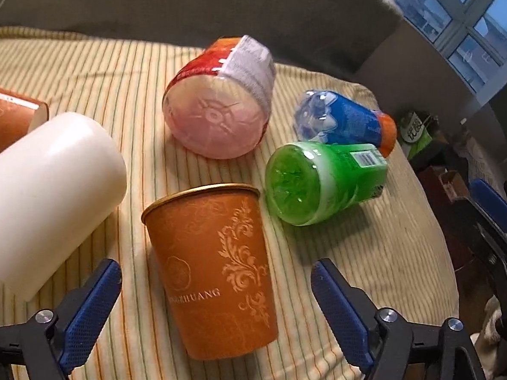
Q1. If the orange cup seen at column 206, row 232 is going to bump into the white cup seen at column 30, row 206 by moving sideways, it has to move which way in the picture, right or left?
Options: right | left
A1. left

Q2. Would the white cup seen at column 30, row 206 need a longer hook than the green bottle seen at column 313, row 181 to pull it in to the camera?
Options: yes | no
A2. no

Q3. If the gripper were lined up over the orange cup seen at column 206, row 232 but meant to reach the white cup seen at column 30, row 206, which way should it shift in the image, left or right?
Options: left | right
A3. left

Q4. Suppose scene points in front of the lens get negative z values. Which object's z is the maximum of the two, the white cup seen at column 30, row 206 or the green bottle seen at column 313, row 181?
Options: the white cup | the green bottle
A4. the white cup

